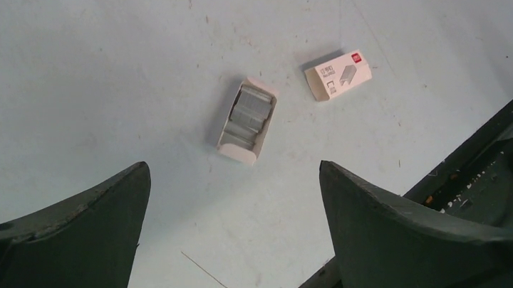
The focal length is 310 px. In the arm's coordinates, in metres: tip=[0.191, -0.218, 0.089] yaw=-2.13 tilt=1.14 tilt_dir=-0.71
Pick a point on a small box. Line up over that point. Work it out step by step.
Small box: pixel (343, 72)
Where the gripper would land: (201, 182)
Error right in the picture ~ 0.118 m
Error up in the picture ~ 0.093 m
Picture right, in the arm's axes = (cos(yaw), sin(yaw)) = (cos(-2.13), sin(-2.13)) = (-0.531, -0.848)
Picture up, in the arm's axes = (-sin(yaw), cos(yaw)) = (0.848, -0.531)
Move = error right * picture right + error up * picture up = 0.118 * (-0.531, -0.848) + 0.093 * (0.848, -0.531) = (0.016, -0.149) m
New position = tip + move = (0.191, -0.218) + (0.016, -0.149) = (0.207, -0.367) m
Distance to move = sqrt(0.016**2 + (-0.149)**2) = 0.150 m
Lined up before moving (within 0.02 m)? 0.150 >= 0.02, so no
